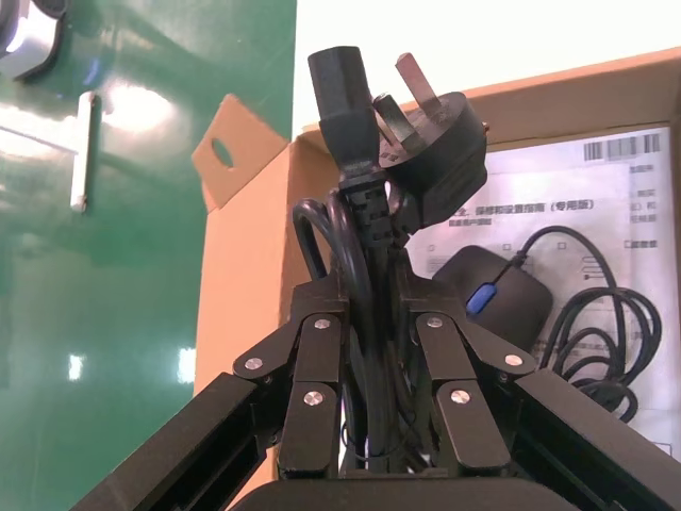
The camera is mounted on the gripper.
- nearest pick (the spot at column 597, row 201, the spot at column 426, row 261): The spot at column 597, row 201
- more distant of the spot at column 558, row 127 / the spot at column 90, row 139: The spot at column 90, row 139
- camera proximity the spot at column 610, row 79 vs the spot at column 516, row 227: The spot at column 610, row 79
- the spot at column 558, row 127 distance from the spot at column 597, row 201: 42 mm
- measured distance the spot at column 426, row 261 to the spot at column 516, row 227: 53 mm
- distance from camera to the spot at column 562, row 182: 235 mm
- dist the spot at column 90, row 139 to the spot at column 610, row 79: 2011 mm
